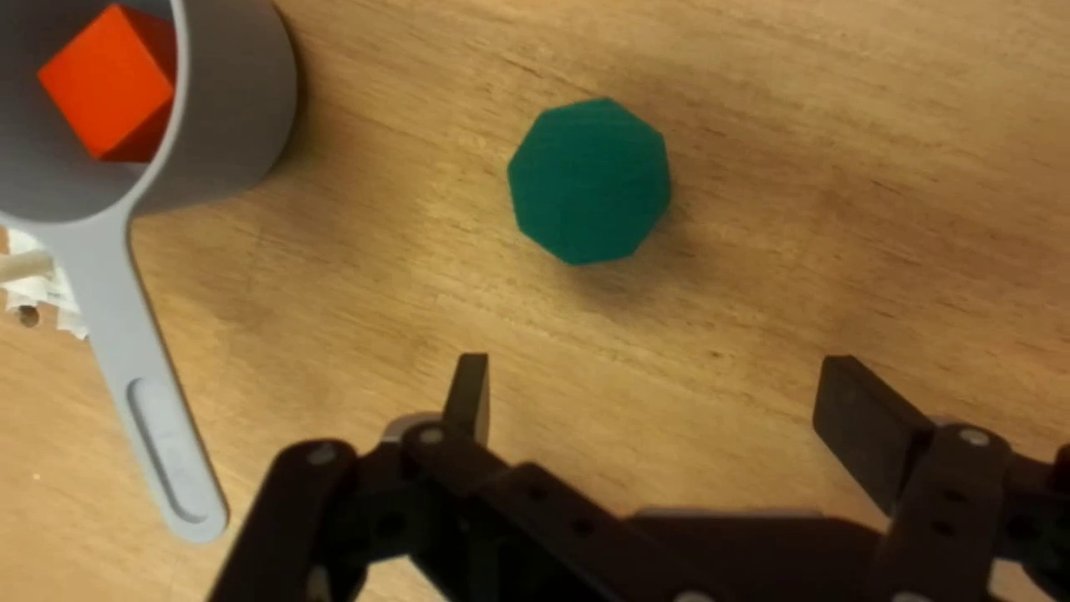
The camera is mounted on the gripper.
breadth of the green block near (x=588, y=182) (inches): 1.5
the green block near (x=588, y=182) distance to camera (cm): 14.0
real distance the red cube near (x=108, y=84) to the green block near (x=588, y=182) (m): 0.131
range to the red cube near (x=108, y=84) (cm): 16.3
